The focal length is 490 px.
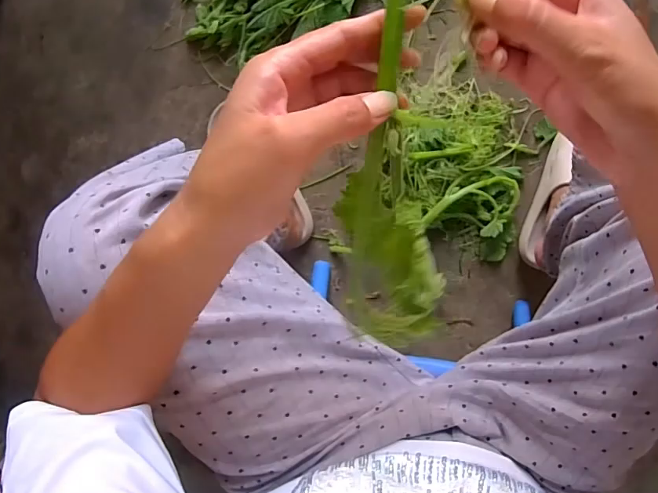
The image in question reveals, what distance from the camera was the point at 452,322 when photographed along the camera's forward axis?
0.809 meters

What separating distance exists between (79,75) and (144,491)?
77.4 cm

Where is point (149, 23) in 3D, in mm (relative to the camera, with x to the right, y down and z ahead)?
(-307, -368, 712)

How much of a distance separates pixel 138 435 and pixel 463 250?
60.9 cm

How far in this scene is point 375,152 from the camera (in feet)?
0.794

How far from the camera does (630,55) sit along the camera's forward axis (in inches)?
5.94

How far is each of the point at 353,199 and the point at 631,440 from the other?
0.312m

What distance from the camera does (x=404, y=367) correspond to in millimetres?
509

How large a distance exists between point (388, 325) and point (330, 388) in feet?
0.512

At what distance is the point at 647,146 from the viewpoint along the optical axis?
168mm

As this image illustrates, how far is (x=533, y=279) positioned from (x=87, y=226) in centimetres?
68.6

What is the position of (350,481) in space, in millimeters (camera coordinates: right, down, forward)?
(13, 151, 282)

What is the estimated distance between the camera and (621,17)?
0.159 meters

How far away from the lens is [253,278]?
0.451 metres

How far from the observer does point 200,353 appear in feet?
1.216

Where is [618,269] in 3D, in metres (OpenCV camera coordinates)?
(0.231, 0.025, 0.337)

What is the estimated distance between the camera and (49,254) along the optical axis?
0.320 meters

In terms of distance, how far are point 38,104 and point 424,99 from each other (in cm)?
72.2
